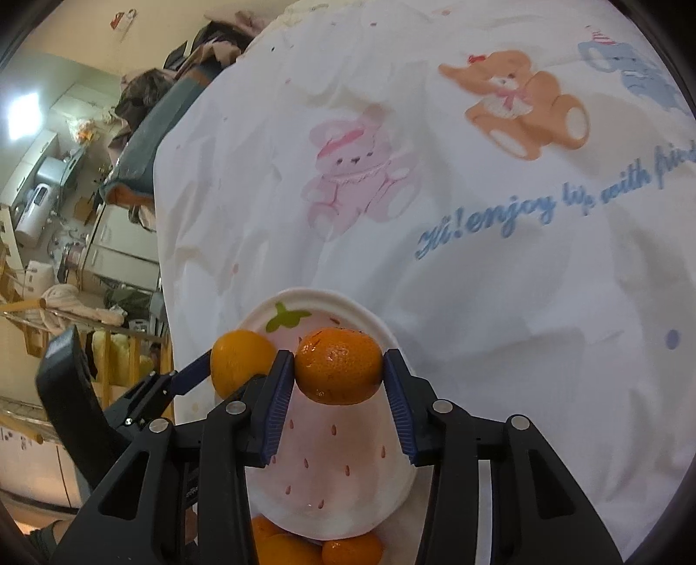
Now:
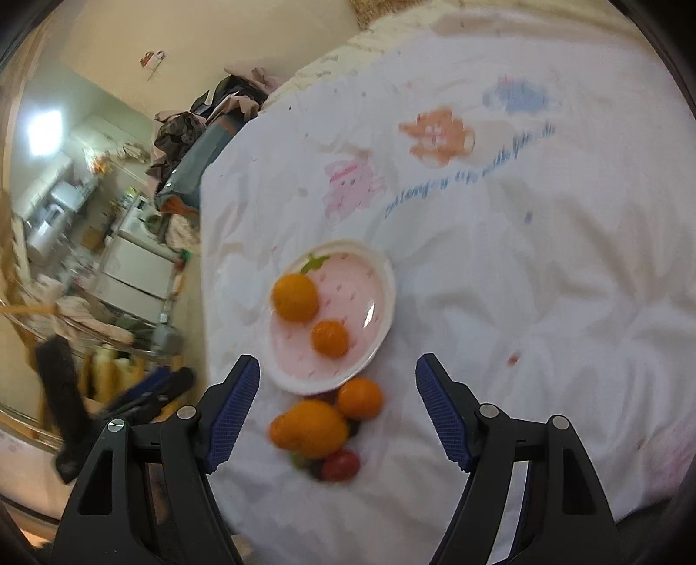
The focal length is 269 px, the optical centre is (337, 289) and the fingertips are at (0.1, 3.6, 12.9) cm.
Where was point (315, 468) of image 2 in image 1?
out of view
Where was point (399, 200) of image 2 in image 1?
[452, 227]
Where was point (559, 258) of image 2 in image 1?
out of view
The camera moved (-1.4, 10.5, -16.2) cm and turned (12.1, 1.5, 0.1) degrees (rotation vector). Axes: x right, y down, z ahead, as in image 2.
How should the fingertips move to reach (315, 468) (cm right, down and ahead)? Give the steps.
Same point in image 1: out of view, so can't triangulate
Depth ≈ 23.1 cm
Right of the camera ≈ -2.3 cm
Down from the camera ≈ 18.5 cm
Offset = (right, down, depth) - fingertips = (-2.3, 18.5, 23.1) - (0.1, 3.6, 12.9) = (-2.4, 14.9, 10.2) cm
Between the fingers? no
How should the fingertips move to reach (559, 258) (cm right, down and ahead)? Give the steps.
Same point in image 1: out of view, so can't triangulate
Depth ≈ 17.7 cm
Right of the camera ≈ 19.7 cm
Down from the camera ≈ -2.7 cm
Offset = (right, down, depth) - fingertips = (19.7, -2.7, 17.7) - (0.1, 3.6, 12.9) = (19.6, -6.3, 4.8) cm
Between the fingers? no
